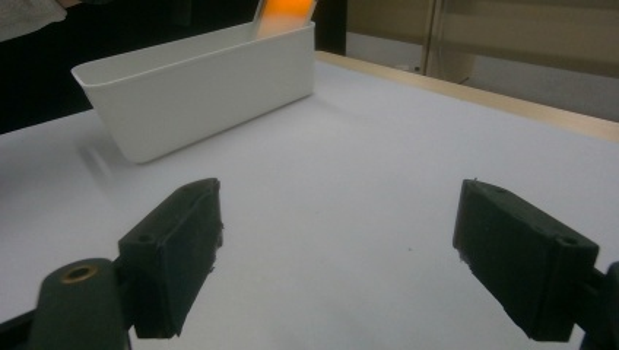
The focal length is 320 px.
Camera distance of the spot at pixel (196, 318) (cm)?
~19.7 cm

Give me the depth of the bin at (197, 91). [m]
~0.334 m

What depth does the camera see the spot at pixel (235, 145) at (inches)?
~14.0 in

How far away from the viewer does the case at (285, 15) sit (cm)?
~42.6 cm

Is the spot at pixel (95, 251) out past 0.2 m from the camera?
yes

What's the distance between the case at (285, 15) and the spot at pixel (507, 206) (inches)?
~16.5 in

